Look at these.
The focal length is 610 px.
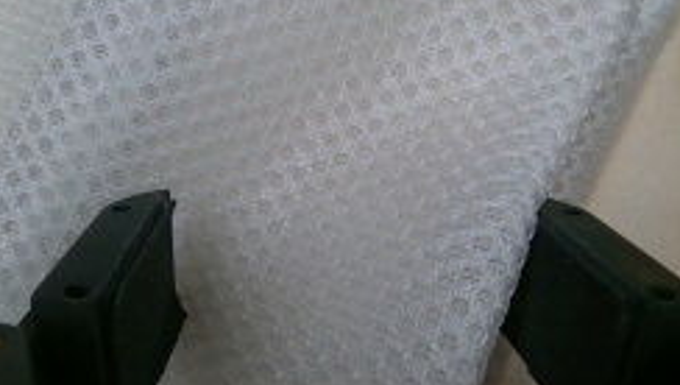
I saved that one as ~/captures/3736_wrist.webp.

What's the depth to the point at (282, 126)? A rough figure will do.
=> 10 cm.
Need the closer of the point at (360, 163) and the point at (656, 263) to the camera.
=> The point at (656, 263).
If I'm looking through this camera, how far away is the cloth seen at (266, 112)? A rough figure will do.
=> 11 cm.
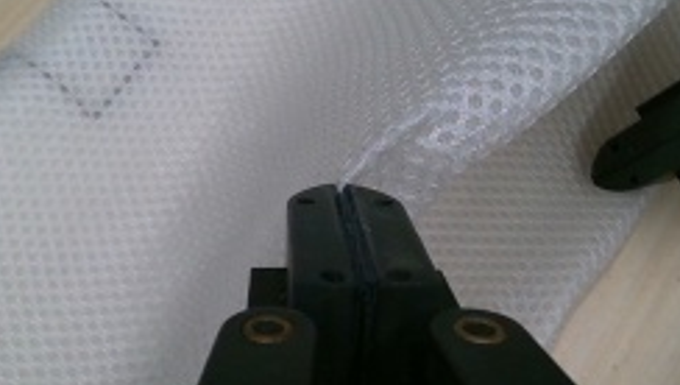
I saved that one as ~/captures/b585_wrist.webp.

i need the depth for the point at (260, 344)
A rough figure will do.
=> 7 cm.
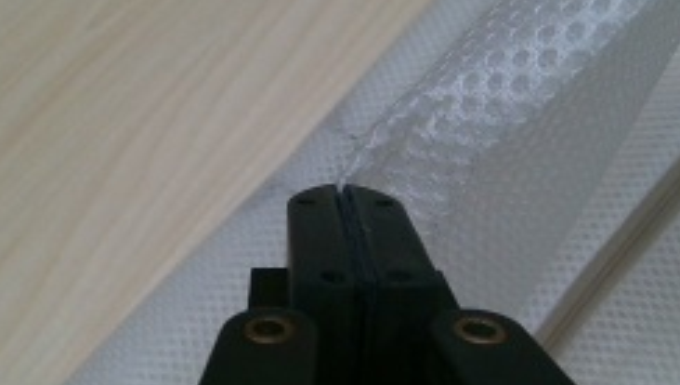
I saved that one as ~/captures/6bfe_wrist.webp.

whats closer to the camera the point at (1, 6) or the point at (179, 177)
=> The point at (179, 177).
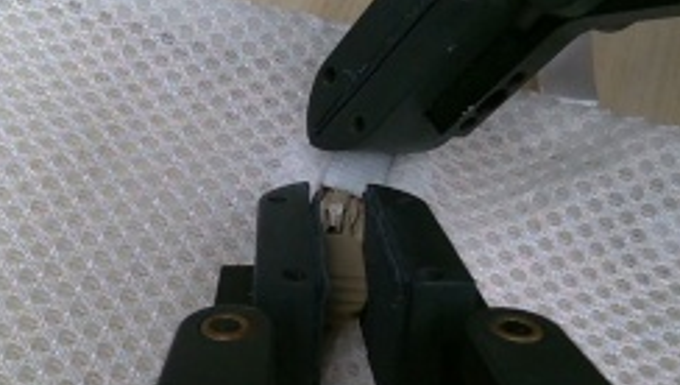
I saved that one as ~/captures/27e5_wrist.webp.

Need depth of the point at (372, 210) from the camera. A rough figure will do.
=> 9 cm.
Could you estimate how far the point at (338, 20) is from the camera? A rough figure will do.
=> 14 cm.
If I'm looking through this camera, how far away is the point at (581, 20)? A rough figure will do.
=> 8 cm.
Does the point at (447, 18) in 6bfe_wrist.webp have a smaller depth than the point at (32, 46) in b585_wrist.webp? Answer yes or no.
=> No.
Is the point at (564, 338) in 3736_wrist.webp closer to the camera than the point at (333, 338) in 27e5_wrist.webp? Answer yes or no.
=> Yes.
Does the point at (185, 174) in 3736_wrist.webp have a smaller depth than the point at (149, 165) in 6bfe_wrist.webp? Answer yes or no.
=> Yes.
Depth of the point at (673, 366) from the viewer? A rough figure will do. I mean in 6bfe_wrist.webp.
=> 21 cm.
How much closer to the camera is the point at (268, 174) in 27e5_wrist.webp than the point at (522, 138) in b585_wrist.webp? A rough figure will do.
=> 8 cm.
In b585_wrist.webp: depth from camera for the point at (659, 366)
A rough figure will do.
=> 18 cm.
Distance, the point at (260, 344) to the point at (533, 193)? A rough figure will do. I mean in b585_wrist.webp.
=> 14 cm.
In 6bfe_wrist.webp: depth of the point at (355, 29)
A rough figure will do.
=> 27 cm.
